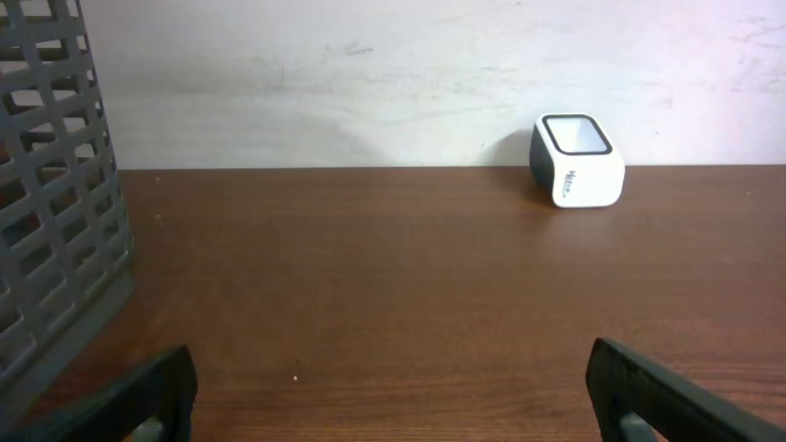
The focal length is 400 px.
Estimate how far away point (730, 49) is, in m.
0.547
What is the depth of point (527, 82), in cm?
57.0
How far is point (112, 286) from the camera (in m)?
0.340
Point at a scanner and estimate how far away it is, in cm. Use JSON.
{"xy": [577, 162], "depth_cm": 48.6}
